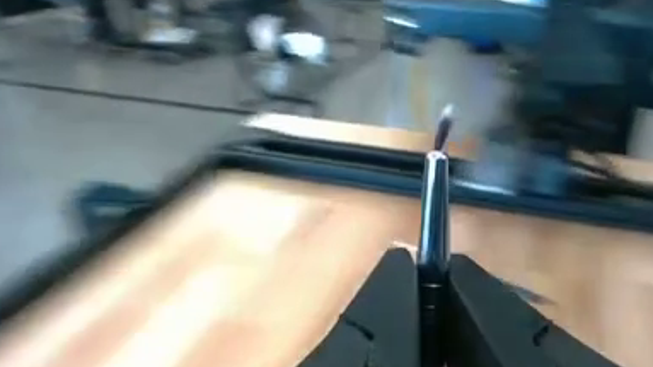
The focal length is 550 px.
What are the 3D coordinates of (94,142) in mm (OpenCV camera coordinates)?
(-1127, -201, 2835)

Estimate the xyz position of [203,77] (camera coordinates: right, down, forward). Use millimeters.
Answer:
(-794, -695, 3729)

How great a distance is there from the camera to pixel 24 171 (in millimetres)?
2566

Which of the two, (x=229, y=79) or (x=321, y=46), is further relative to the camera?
(x=229, y=79)

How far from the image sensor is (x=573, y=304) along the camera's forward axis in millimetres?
411

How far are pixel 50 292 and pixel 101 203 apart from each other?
0.353 ft

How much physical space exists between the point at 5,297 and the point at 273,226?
0.716 feet

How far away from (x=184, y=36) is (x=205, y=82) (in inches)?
28.71

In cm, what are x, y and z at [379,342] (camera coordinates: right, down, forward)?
(0.7, 2.0, 6.9)

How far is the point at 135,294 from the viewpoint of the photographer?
1.488 feet

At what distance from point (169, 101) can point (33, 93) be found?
0.872 meters

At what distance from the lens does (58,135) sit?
291.3 centimetres

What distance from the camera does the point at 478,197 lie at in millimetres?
548

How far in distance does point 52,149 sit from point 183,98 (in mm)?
821

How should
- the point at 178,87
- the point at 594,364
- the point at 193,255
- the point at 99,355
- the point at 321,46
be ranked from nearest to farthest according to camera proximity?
1. the point at 594,364
2. the point at 99,355
3. the point at 193,255
4. the point at 321,46
5. the point at 178,87

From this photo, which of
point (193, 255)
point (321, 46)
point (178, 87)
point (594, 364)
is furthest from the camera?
point (178, 87)

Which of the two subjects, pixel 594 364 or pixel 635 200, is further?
pixel 635 200

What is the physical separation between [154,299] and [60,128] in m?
2.867

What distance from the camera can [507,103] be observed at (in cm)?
50.9

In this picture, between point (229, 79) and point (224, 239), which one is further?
point (229, 79)

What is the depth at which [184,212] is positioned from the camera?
56.8cm

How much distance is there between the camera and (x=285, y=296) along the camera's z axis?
1.447 feet

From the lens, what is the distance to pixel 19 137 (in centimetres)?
292.6
